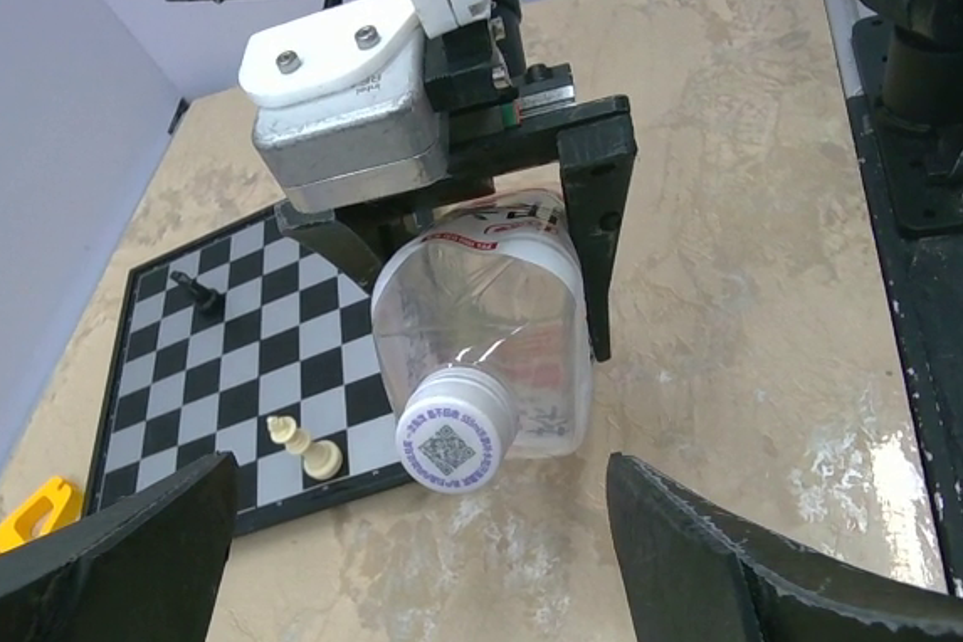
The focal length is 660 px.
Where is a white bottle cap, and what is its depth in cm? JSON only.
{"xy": [457, 424], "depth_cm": 17.1}
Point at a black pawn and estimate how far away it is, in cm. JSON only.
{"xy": [207, 301], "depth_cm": 55.6}
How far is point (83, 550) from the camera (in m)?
0.092
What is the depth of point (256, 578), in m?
0.431
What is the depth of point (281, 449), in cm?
45.3
